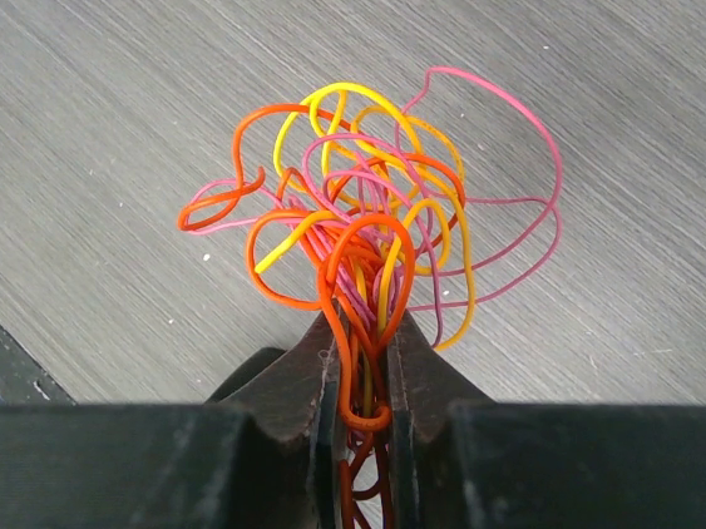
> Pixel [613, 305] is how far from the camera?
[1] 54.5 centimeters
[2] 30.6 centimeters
[2] 30.6 centimeters
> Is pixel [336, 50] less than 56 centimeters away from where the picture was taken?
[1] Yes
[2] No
[1] Yes
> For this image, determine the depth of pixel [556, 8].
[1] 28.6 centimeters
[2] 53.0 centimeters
[1] 28.6 centimeters
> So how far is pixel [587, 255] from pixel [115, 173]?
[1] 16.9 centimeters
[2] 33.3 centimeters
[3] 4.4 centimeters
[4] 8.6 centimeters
[2] 33.3 centimeters
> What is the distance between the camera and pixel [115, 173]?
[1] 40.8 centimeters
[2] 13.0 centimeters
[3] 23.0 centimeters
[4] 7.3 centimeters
[1] 40.8 centimeters
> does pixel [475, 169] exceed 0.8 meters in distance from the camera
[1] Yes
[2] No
[2] No
